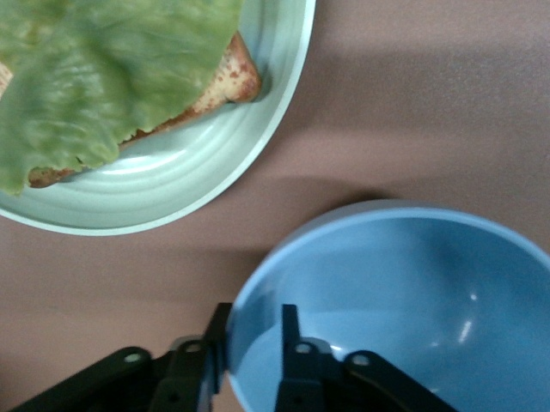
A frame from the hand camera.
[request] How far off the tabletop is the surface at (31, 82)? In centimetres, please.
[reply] 4.5 cm
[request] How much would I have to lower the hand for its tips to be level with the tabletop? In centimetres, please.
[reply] 2.9 cm
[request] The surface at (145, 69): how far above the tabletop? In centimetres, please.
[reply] 3.4 cm
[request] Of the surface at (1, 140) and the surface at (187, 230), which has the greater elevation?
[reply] The surface at (1, 140)
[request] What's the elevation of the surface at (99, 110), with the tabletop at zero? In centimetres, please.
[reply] 4.3 cm
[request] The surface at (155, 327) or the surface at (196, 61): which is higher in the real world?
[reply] The surface at (196, 61)
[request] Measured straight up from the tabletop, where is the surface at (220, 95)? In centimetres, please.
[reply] 2.5 cm
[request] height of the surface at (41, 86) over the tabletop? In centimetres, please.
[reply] 4.5 cm
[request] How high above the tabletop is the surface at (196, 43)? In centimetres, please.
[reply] 3.2 cm
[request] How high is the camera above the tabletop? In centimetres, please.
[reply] 15.8 cm
